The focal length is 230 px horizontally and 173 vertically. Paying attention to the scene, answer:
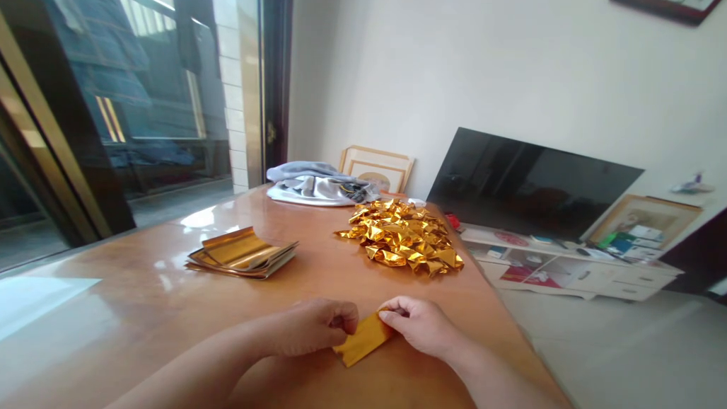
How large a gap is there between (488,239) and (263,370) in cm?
148.7

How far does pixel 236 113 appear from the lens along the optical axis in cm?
139.5

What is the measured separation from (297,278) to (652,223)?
291.2cm

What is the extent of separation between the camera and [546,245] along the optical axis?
146.8cm

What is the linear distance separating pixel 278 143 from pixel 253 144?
4.84 inches

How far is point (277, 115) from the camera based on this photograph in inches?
53.52

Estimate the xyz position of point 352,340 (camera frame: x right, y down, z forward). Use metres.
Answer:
(-0.016, 0.250, 0.284)

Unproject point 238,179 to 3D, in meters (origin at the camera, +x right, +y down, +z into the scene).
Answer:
(-0.764, -0.194, 1.580)

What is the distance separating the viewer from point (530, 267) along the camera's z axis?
5.561ft

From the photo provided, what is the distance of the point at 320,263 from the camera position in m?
0.504

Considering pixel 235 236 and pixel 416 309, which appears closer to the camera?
pixel 416 309

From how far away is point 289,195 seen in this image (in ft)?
2.954

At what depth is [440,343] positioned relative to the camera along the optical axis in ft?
0.765

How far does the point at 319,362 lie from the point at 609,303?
2.748 meters

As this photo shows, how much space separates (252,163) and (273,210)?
14.62 inches

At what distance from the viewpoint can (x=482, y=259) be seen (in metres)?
1.422

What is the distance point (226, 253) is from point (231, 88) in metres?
1.311

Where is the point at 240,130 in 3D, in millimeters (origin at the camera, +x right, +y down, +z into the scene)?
(-656, -520, 1436)

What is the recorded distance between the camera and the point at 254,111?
131.2 cm
